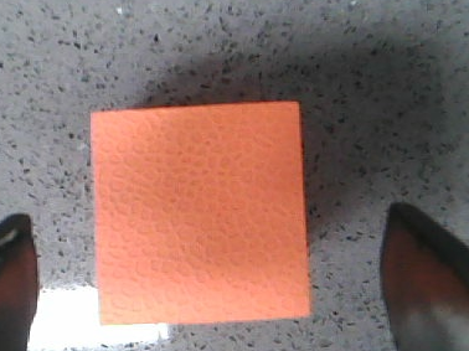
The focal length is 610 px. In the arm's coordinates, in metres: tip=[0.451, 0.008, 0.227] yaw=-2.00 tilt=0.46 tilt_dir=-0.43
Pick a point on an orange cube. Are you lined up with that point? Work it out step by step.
Orange cube: pixel (200, 186)
Where the gripper would land: (222, 222)
Error right in the image ≈ -0.006 m
Error up in the image ≈ 0.010 m
Image right, in the arm's axes = (cos(yaw), sin(yaw)) = (cos(-2.00), sin(-2.00)) = (-0.416, -0.909)
Image up, in the arm's axes = (-sin(yaw), cos(yaw)) = (0.909, -0.416)
Move = error right * image right + error up * image up = -0.006 * (-0.416, -0.909) + 0.010 * (0.909, -0.416) = (0.012, 0.001) m
New position = tip + move = (0.451, 0.008) + (0.012, 0.001) = (0.463, 0.009) m
Distance to move = sqrt(0.012^2 + 0.001^2) = 0.012 m
Lined up (within 0.02 m)? 0.012 < 0.02, so yes
